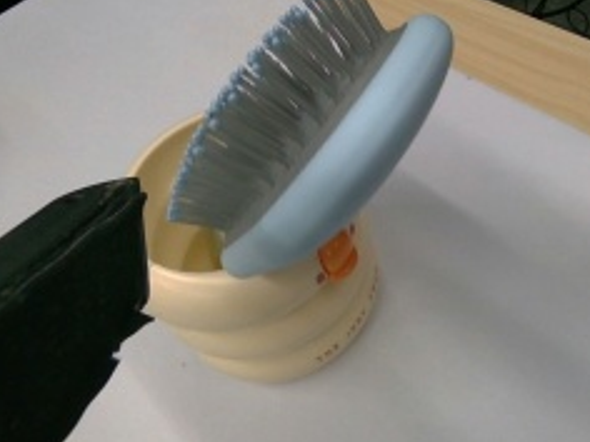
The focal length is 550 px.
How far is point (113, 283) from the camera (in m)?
0.074
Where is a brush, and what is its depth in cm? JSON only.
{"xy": [316, 116], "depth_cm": 12.0}
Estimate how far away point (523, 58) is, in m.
0.399
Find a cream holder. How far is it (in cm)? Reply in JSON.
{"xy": [266, 323], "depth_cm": 20.6}
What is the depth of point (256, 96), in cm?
12.3
